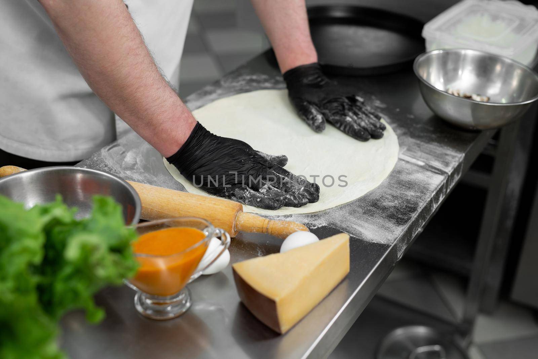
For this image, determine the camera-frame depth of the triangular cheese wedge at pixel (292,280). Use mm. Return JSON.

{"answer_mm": 805}

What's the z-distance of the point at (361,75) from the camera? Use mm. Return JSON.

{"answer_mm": 1363}

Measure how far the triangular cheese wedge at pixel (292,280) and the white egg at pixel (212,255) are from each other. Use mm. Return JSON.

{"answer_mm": 99}

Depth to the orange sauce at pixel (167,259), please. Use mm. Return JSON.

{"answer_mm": 775}

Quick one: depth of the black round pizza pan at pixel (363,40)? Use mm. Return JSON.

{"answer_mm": 1490}

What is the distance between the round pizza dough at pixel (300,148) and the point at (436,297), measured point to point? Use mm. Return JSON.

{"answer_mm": 756}

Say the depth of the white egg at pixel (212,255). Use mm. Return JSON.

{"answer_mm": 844}

